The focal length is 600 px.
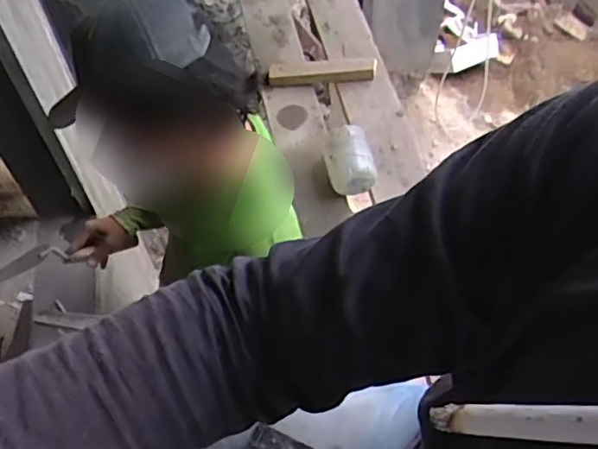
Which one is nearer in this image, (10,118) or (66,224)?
(10,118)

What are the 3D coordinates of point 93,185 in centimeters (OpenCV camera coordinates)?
(-48.0, -9.2, 139.9)

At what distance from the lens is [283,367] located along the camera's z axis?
1.037ft

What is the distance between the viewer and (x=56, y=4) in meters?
2.11

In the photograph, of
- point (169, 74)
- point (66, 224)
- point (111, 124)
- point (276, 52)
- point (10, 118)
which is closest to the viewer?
point (169, 74)

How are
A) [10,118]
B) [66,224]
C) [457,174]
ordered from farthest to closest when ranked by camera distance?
[66,224], [10,118], [457,174]

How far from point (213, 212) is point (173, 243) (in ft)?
0.47

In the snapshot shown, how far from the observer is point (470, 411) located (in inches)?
6.21

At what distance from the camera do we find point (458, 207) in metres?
0.28

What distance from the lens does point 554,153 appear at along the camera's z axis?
0.26 metres

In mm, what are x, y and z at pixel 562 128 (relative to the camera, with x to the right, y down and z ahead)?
(115, -42, 261)

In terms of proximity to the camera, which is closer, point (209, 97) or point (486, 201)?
point (486, 201)

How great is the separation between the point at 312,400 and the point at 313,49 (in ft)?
7.19

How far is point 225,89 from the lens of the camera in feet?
2.72

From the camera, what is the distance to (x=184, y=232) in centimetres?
126.2

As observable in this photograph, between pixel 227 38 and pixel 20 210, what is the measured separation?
4.044 ft

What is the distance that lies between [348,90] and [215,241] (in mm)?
424

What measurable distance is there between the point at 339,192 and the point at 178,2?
450mm

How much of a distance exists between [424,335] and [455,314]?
0.02 meters

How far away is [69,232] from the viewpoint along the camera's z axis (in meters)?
1.48

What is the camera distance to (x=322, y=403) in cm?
33.4

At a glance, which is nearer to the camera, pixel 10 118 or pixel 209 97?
pixel 209 97

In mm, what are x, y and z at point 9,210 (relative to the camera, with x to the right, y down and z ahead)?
(-1109, -55, 2289)
